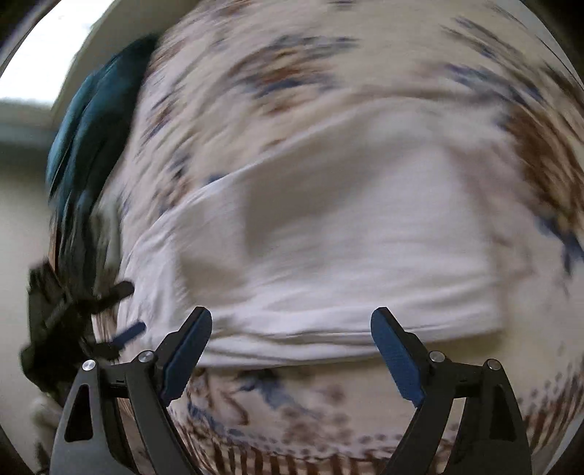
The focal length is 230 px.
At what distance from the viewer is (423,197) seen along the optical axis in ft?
0.515

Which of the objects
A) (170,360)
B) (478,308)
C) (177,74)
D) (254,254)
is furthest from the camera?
(177,74)

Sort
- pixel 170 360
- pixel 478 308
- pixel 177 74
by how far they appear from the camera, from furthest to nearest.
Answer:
pixel 177 74 > pixel 478 308 > pixel 170 360

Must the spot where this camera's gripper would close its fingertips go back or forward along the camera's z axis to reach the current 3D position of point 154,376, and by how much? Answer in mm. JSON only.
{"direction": "back", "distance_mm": 70}

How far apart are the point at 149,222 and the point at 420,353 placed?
1.592ft

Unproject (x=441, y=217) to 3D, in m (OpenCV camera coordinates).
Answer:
(0.120, -0.024, 0.148)

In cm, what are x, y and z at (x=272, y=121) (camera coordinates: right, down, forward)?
(-2.5, -16.5, 26.1)

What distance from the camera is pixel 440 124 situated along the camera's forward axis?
0.148 m

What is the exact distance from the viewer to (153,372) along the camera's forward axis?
0.199 feet

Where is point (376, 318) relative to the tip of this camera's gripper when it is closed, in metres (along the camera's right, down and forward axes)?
(0.043, 0.000, -0.024)

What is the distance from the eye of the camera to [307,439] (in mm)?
196

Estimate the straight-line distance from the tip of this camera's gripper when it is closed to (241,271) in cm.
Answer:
12.2

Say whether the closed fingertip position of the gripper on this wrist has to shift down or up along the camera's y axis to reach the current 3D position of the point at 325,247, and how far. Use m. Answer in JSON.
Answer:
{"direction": "up", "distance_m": 0.037}

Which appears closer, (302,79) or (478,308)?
(478,308)

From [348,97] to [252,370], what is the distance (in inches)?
13.48

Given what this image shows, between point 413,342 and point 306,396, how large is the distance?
18.1cm

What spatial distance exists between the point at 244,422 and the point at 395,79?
0.481 m

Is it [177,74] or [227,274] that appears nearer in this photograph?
[227,274]

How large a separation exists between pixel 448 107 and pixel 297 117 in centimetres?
17.6

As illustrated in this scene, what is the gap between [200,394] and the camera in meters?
0.285

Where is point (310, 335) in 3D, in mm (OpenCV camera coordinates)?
(17, 76, 182)

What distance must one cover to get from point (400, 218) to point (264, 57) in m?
0.364

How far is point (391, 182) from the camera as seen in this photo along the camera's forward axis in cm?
17.2

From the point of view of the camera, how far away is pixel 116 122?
553 millimetres

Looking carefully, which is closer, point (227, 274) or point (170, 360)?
point (170, 360)

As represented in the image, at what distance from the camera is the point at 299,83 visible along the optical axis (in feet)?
0.812

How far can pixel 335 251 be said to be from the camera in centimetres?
19.5
